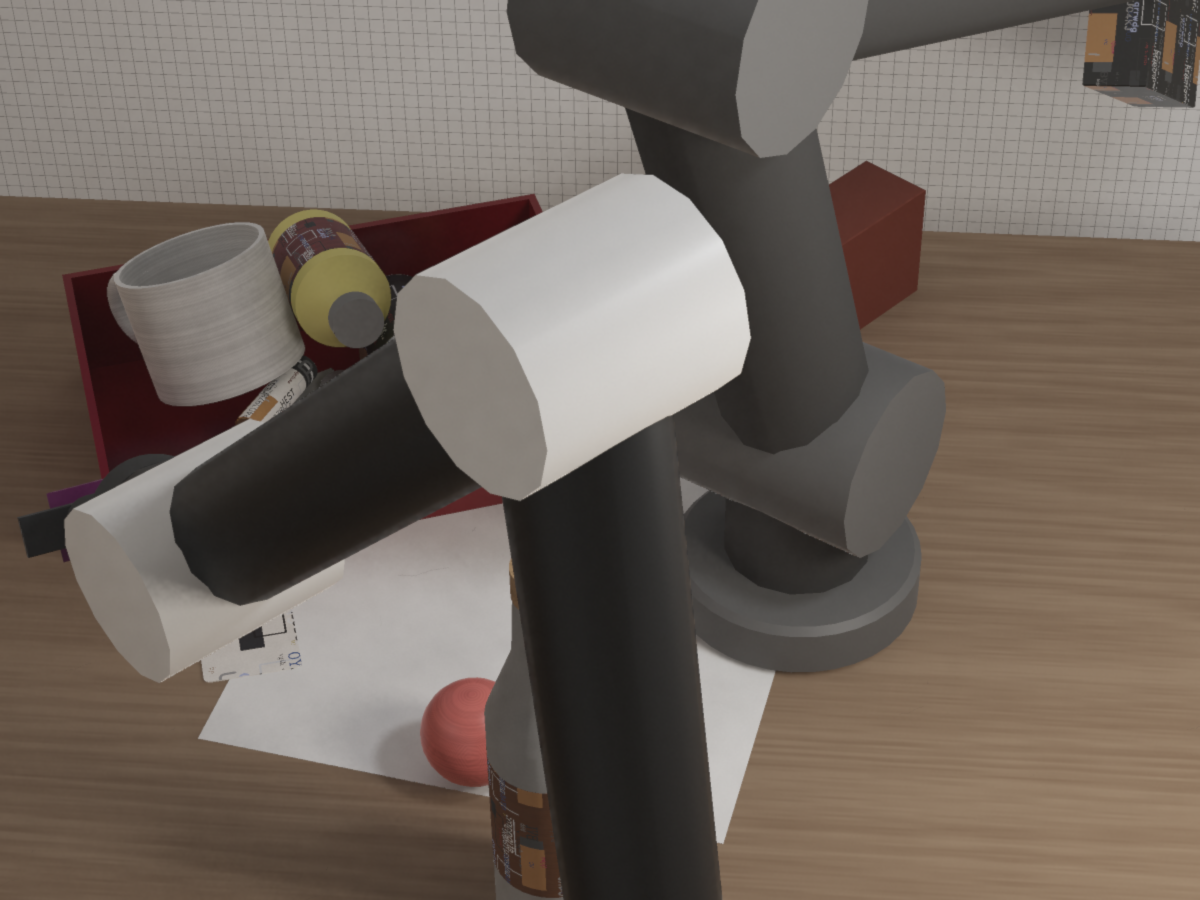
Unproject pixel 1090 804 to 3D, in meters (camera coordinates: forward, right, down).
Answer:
(1.266, 0.254, 0.184)

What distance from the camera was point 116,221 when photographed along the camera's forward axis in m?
1.68

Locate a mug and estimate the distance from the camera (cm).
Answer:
[208,314], 139.6 cm

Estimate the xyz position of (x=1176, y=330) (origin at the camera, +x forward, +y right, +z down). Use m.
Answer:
(1.567, 0.369, -0.077)

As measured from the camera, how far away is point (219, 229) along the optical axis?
4.807 ft

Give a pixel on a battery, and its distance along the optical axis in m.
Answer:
(280, 392), 1.425 m

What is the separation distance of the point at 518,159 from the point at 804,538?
650mm

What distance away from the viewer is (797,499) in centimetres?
126.5

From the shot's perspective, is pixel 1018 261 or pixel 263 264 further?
pixel 1018 261

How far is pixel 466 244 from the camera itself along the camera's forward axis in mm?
1566

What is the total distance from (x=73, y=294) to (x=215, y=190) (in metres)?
0.45

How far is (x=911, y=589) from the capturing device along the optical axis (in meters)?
1.34

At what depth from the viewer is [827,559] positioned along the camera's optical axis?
1323 millimetres

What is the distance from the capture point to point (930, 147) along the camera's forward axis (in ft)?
6.03

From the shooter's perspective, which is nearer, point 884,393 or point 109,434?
point 884,393

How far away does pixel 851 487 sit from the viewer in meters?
1.24

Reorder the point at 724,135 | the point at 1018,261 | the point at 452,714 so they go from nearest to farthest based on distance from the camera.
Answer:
the point at 724,135 < the point at 452,714 < the point at 1018,261

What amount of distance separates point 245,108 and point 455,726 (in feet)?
2.51

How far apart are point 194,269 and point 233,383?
0.10m
